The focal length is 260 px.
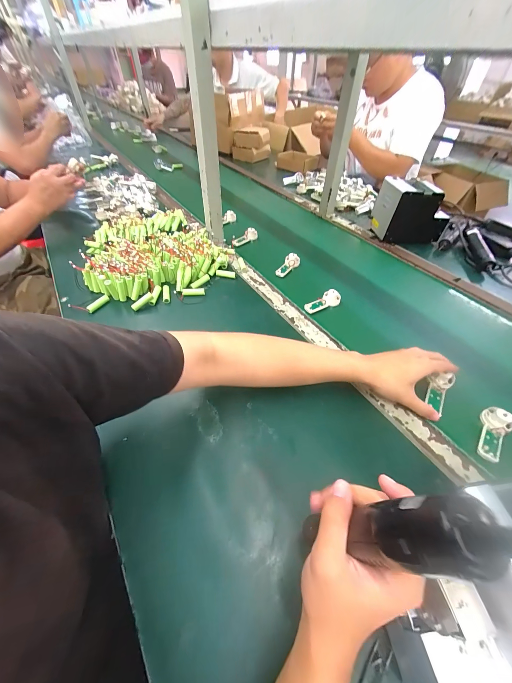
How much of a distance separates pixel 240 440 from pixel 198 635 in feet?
0.648

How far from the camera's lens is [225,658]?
248 millimetres

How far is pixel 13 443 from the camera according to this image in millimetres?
205

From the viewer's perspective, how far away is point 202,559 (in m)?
0.303

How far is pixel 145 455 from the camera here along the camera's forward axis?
14.35 inches

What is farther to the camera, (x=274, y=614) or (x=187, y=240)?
(x=187, y=240)

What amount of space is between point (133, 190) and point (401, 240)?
3.162ft

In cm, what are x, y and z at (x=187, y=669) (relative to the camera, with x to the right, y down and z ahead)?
(-6.4, 30.4, 24.5)

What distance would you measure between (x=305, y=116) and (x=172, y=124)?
38.42 inches

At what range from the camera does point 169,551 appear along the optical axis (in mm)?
308

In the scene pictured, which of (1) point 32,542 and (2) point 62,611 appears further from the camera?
(2) point 62,611

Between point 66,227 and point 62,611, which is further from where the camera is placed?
point 66,227

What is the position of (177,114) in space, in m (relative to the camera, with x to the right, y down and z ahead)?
(-0.587, -1.684, 1.959)

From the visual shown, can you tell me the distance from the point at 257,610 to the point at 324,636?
0.108 metres

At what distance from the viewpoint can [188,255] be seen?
61.7 centimetres

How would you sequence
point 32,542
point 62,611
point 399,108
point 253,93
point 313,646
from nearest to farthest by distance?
point 313,646, point 32,542, point 62,611, point 399,108, point 253,93

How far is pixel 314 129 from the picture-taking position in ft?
4.116

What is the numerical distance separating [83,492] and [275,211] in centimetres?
112.8

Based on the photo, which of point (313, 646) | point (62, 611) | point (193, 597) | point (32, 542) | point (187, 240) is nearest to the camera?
point (313, 646)

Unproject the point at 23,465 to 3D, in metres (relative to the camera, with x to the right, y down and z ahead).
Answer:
(-0.190, 0.101, 0.215)

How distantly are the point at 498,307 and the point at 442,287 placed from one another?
0.126 metres

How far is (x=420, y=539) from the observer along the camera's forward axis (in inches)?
5.61

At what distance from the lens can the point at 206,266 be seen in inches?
25.27
